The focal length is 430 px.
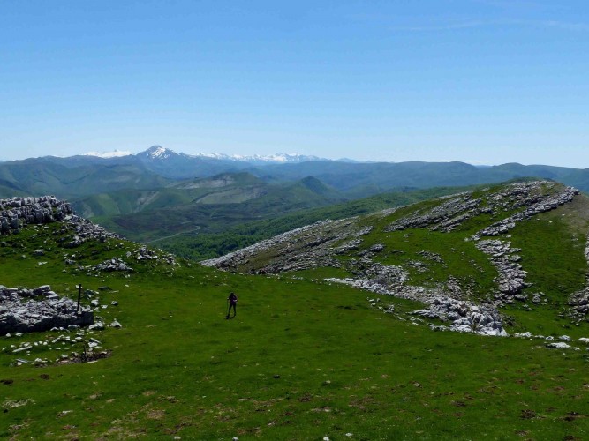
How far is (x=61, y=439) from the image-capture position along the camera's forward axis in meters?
27.8

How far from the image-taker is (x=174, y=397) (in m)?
35.0

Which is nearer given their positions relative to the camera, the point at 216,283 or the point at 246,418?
the point at 246,418

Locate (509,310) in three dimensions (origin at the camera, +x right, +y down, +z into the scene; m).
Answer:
(39.52, 16.67, 79.10)

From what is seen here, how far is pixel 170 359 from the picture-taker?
43715 millimetres

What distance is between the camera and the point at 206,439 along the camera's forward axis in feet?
88.9

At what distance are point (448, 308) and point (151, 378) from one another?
153 feet

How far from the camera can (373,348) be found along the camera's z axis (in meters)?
47.6

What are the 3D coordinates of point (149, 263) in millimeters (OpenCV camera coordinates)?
(-26678, 7974, 79768)

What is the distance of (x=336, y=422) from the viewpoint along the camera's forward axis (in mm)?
28727

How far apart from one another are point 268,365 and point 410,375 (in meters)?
13.4

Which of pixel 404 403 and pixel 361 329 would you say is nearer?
pixel 404 403

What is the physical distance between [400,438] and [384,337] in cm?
2667

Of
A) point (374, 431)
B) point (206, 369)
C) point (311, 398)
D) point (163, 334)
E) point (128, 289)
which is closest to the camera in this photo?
point (374, 431)

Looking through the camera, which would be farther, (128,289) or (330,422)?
(128,289)

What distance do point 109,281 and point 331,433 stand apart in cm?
5413

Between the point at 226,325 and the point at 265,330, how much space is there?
5.21 m

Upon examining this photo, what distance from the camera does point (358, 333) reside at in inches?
2115

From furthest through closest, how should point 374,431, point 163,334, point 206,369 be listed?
point 163,334 > point 206,369 > point 374,431

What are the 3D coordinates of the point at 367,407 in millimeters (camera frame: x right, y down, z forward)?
(5285, 13542, 31094)

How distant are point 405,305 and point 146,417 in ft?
164

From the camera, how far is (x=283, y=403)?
3293cm

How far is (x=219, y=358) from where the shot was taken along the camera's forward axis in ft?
145
